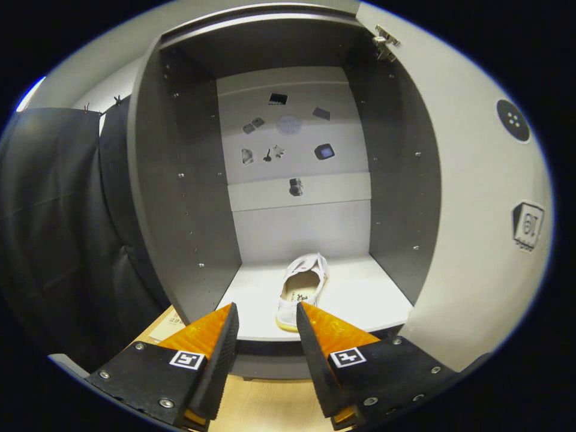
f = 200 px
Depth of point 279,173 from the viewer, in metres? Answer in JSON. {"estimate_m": 0.414}
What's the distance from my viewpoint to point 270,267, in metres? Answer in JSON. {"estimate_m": 0.449}
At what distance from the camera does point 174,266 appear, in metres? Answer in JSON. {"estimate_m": 0.211}
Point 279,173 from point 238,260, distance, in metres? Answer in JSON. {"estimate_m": 0.247}
